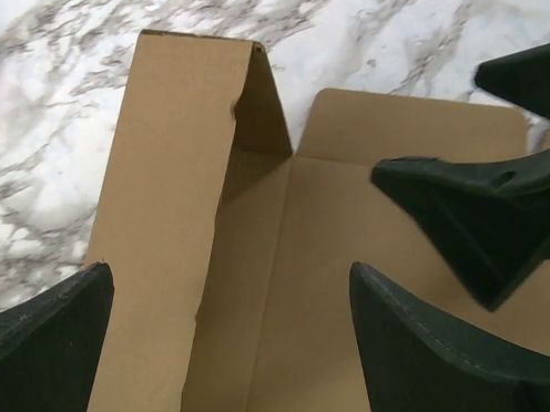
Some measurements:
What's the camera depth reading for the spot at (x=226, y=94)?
216 mm
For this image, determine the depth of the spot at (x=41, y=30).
460 mm
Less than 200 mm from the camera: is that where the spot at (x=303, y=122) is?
no
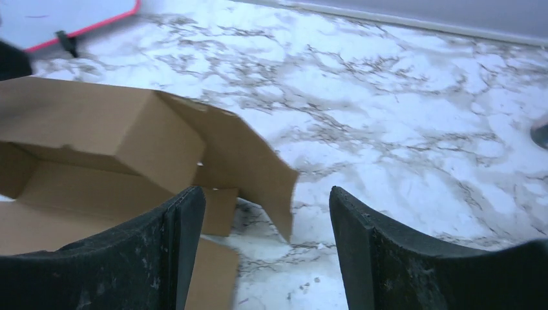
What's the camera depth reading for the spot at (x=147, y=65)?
459 mm
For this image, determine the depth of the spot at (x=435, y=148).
379 mm
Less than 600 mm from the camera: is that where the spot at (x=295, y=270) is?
yes
